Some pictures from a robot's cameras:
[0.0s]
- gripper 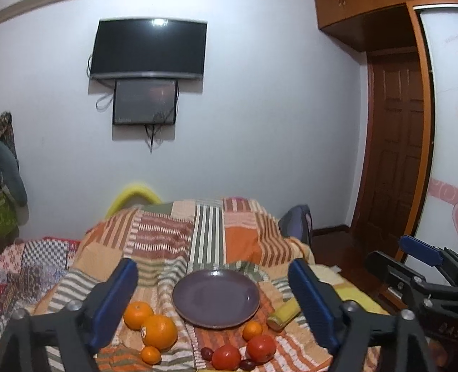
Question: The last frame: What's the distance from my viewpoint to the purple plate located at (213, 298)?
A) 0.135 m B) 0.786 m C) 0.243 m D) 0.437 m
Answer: D

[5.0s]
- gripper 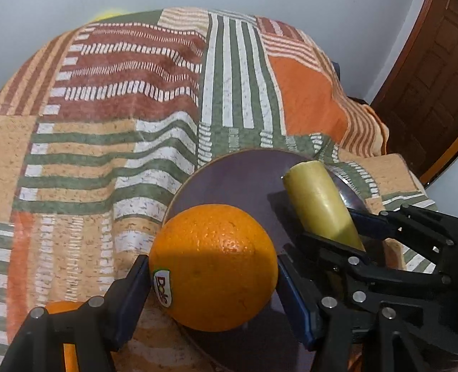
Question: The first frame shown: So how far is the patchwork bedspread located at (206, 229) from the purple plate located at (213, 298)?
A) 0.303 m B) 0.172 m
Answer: A

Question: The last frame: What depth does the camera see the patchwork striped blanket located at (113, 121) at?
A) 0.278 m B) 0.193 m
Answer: B

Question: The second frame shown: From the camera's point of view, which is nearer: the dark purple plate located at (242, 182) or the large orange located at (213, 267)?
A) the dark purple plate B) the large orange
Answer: B

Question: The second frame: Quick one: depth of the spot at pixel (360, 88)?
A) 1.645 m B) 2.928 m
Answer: A

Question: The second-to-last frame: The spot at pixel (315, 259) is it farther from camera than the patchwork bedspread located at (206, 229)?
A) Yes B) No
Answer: A

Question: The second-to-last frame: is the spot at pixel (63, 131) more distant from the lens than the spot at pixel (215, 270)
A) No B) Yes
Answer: B

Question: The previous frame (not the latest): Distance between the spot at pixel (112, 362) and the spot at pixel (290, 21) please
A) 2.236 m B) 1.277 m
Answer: A

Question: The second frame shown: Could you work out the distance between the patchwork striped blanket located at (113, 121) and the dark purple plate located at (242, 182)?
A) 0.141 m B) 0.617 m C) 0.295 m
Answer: A

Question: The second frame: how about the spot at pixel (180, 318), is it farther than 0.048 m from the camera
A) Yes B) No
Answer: A

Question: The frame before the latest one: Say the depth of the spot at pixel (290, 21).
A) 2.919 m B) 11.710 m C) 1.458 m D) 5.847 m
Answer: C

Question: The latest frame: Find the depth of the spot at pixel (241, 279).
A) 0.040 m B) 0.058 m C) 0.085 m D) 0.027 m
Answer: C

